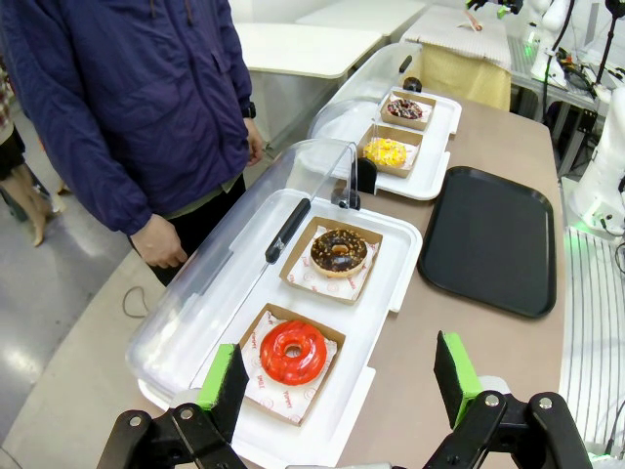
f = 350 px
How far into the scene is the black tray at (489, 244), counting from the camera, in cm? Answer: around 61.2 centimetres
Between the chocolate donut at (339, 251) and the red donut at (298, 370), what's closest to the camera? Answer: the red donut
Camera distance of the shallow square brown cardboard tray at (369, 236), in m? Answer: around 0.611 metres
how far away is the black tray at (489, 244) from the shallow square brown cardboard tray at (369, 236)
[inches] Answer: around 9.3 inches
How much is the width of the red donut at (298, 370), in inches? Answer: around 3.5 inches
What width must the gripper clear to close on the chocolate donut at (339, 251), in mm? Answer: around 91 millimetres
